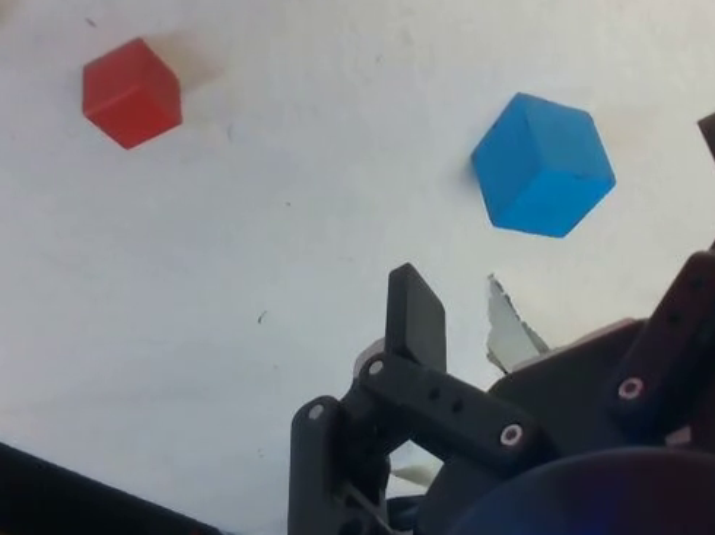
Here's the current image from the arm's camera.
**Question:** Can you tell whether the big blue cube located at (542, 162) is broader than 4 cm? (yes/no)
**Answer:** Yes

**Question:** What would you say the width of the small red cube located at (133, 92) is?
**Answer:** 4.4 cm

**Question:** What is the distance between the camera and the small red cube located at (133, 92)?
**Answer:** 36.8 cm

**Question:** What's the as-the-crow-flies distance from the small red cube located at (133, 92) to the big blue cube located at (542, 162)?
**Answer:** 18.9 cm

